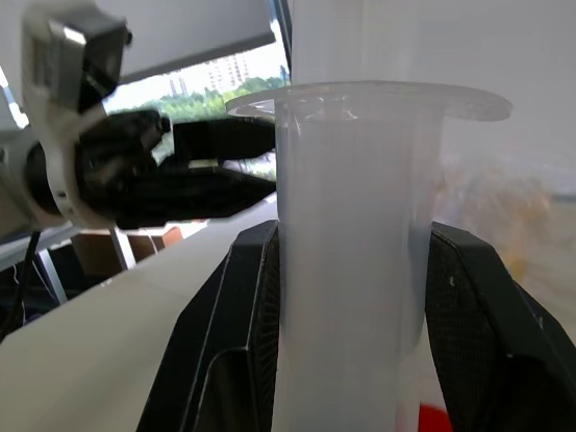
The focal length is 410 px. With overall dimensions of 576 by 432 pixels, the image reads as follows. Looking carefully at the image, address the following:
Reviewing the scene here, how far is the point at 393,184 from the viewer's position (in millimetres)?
82

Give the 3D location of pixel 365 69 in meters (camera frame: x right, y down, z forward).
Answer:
(0.016, -0.031, 0.088)

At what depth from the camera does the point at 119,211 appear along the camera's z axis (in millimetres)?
231

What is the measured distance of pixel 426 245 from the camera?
0.086 m

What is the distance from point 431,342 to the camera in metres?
0.084

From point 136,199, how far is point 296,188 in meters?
0.162

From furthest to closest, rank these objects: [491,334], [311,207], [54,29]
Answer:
[54,29]
[311,207]
[491,334]

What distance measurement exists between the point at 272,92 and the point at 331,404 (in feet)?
0.228

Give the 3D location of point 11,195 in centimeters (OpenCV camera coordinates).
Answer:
(-16.2, -1.2, 24.0)

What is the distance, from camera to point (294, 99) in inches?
3.26

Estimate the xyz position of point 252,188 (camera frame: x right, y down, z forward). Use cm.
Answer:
(-1.8, -1.4, 21.0)

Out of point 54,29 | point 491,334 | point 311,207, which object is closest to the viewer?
point 491,334

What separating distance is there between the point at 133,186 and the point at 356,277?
17.3cm

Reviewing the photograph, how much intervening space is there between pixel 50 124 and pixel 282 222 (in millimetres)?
169

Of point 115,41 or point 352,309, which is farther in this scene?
point 115,41

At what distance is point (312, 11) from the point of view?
8.7 cm

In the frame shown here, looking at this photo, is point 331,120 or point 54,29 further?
point 54,29

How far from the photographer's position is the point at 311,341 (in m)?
0.090

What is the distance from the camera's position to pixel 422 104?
8.1 centimetres

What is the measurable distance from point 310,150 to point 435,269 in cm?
3.6

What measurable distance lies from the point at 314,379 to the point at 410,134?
5.7 cm

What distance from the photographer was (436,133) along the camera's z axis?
0.277 feet

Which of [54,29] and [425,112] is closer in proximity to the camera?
[425,112]
